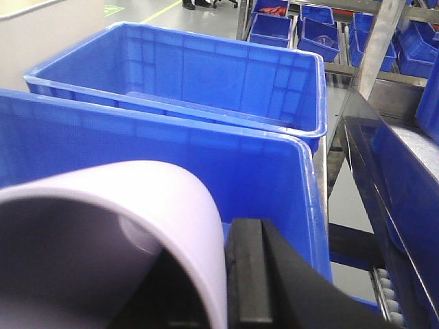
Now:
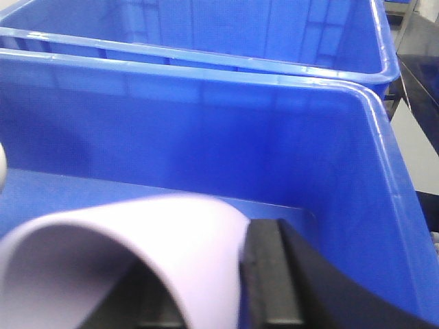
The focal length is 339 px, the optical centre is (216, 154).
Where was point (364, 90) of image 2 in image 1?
[300, 142]
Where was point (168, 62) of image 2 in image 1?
[165, 113]
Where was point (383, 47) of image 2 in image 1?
[319, 113]
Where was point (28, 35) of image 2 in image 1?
[60, 86]
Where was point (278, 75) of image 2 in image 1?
[244, 128]
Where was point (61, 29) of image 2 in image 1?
[78, 79]
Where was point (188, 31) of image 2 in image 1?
[179, 85]
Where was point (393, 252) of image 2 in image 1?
[304, 241]
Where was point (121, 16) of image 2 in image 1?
[123, 70]
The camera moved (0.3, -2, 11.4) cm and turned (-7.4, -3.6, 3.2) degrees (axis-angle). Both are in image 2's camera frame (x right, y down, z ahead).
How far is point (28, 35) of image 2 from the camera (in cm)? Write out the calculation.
Match in image 1: (60, 86)
Lens distortion: small
Without the rotation = (60, 86) rotated by (7.4, 3.6, -3.2) degrees = (76, 50)
Disparity in x = 76 - 28 = 48 px
Pixels from centre = 76 - 216 = -140 px
Depth = (focal length * move right - pixels from centre * move ahead) / disparity = (339 * 0.3 - (-140) * 11.4) / 48 = (101.7 - (-1596)) / 48 = 1697.7 / 48 = 35.4 cm
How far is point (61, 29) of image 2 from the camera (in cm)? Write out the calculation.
Match in image 1: (78, 79)
Lens distortion: small
Without the rotation = (78, 79) rotated by (7.4, 3.6, -3.2) degrees = (93, 41)
Disparity in x = 93 - 61 = 32 px
Pixels from centre = 93 - 216 = -123 px
Depth = (focal length * move right - pixels from centre * move ahead) / disparity = (339 * 0.3 - (-123) * 11.4) / 32 = (101.7 - (-1402.2)) / 32 = 1503.9 / 32 = 47.0 cm
